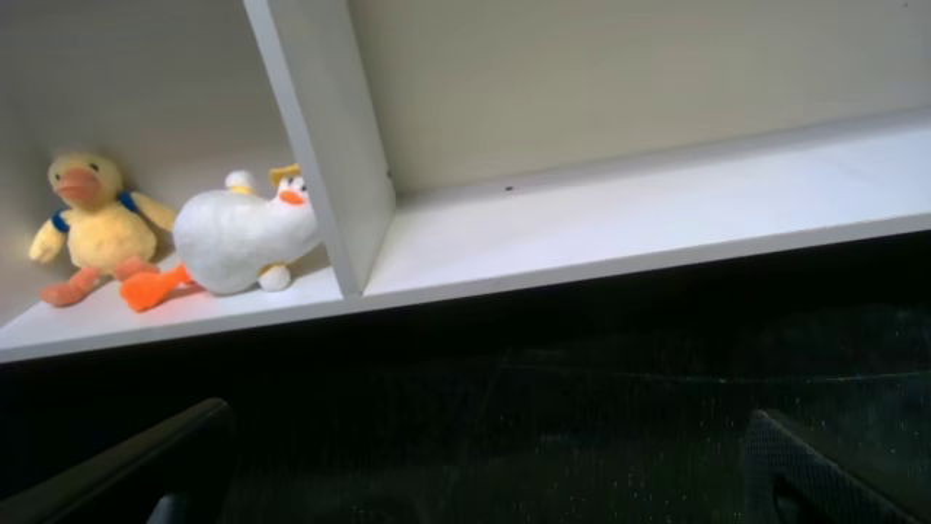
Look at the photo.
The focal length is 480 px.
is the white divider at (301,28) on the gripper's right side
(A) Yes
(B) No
(B) No
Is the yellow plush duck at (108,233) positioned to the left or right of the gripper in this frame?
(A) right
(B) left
(B) left
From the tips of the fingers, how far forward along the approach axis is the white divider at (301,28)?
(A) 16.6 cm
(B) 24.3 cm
(B) 24.3 cm
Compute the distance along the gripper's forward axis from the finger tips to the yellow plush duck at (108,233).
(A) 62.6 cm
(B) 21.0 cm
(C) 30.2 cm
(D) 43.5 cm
(C) 30.2 cm
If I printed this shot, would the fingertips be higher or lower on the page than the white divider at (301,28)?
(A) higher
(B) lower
(B) lower
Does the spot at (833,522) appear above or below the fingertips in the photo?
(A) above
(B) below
(B) below
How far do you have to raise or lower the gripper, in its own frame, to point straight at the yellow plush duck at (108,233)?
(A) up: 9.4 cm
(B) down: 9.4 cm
(B) down: 9.4 cm
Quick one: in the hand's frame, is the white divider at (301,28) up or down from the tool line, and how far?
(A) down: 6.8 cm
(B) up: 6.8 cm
(B) up: 6.8 cm
